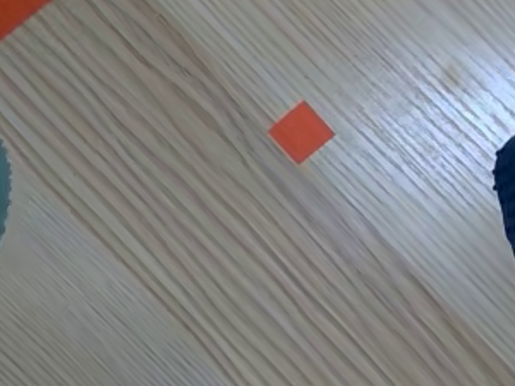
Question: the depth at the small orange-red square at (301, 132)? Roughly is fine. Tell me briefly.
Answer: The small orange-red square at (301, 132) is at a depth of 27 cm.

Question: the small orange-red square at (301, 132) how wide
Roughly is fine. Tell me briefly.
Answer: The span of the small orange-red square at (301, 132) from edge to edge is 2 cm.

